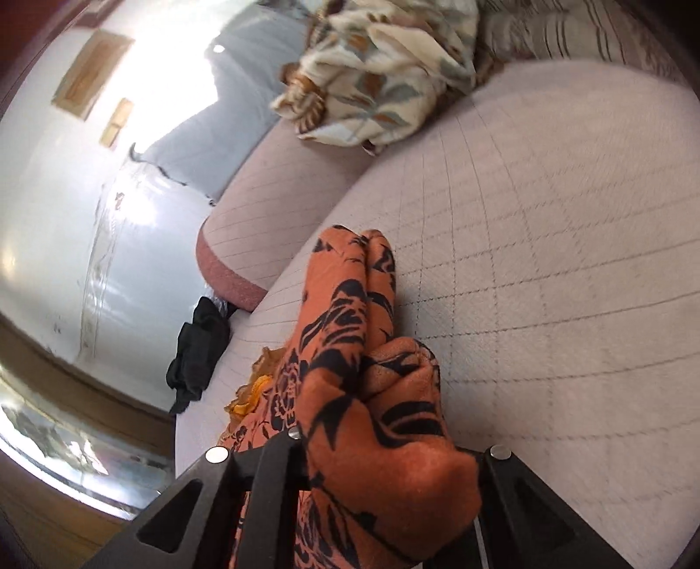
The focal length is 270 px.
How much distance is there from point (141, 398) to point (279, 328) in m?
1.109

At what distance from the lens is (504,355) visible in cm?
13.9

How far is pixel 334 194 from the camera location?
492 mm

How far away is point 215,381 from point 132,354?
0.753 m

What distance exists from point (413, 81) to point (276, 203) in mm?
340

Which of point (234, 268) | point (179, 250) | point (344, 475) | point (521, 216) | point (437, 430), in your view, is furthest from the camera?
point (179, 250)

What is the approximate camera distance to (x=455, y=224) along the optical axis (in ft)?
0.696

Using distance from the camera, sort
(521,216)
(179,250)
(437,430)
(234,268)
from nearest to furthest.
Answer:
(437,430) → (521,216) → (234,268) → (179,250)

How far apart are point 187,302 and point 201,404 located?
46.9 centimetres

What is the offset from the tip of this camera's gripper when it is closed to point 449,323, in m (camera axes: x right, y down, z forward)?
(0.063, -0.025, 0.048)

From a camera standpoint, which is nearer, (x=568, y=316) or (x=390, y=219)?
(x=568, y=316)

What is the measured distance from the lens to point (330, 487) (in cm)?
6.1

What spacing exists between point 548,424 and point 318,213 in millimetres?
503

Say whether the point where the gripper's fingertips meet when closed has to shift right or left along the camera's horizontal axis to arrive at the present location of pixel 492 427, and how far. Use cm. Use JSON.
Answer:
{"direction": "right", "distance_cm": 7.3}

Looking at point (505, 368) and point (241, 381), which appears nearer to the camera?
point (505, 368)

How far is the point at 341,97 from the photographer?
0.348 metres

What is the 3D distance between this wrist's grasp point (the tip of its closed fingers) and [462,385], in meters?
0.066

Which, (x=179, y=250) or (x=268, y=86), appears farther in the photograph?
(x=179, y=250)

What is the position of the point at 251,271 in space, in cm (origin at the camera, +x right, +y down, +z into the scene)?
(-22.4, -7.5, 54.9)

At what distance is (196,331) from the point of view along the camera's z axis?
1.841ft

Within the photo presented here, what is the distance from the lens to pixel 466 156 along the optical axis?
0.773 ft

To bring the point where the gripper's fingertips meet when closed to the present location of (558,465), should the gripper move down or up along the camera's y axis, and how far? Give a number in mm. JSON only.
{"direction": "down", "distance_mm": 40}

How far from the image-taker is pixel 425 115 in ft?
1.023

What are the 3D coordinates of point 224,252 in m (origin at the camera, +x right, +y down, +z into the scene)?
(-0.285, -0.118, 0.531)

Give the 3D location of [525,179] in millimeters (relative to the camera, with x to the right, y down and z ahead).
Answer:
(137, -102, 168)

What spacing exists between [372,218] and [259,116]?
46.6 cm

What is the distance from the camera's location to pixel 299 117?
40.8cm
